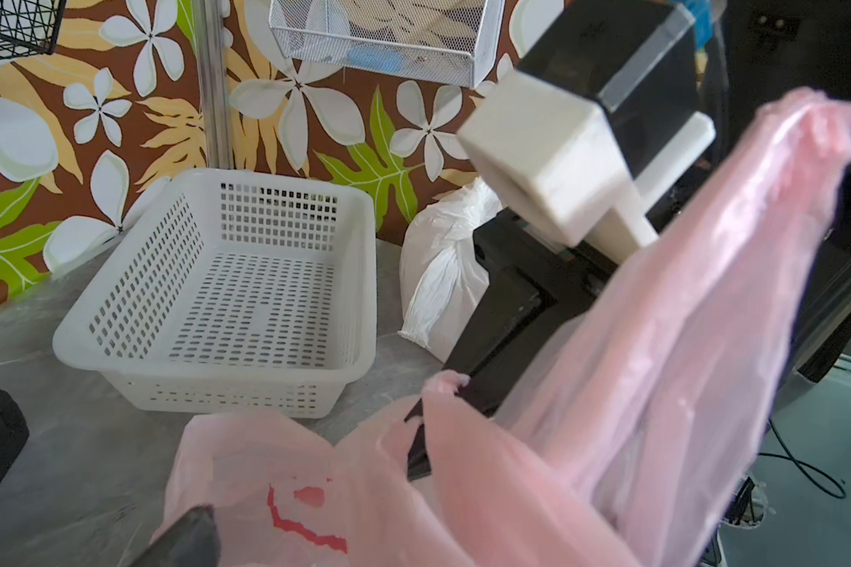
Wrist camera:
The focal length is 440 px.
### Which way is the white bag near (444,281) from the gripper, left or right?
right

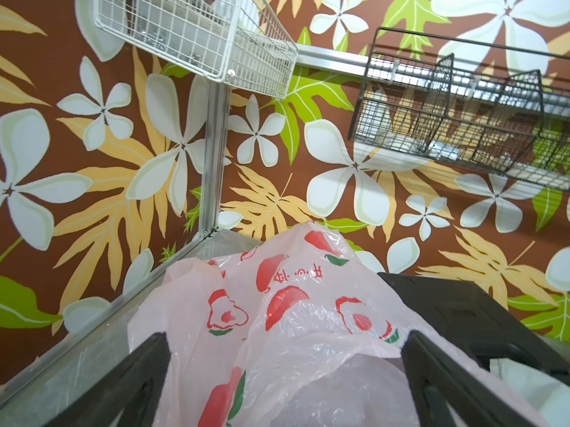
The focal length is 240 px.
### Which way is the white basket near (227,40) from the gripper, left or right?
left

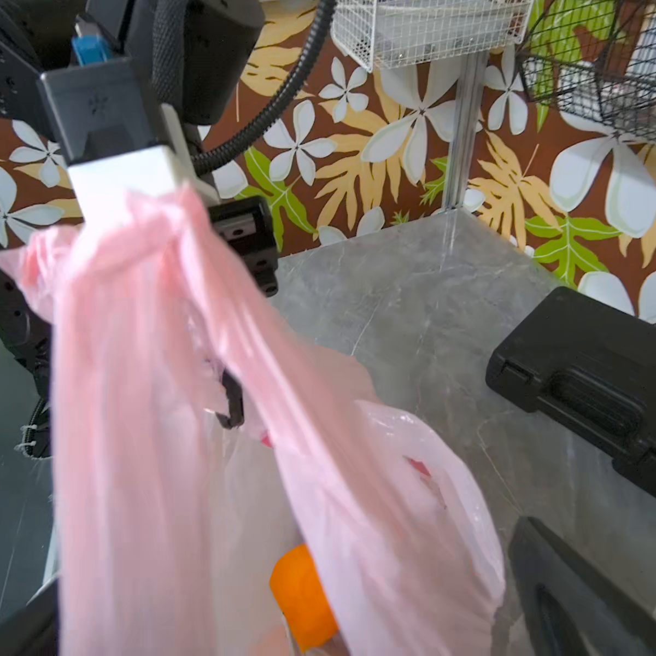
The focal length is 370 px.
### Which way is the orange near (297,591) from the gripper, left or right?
left

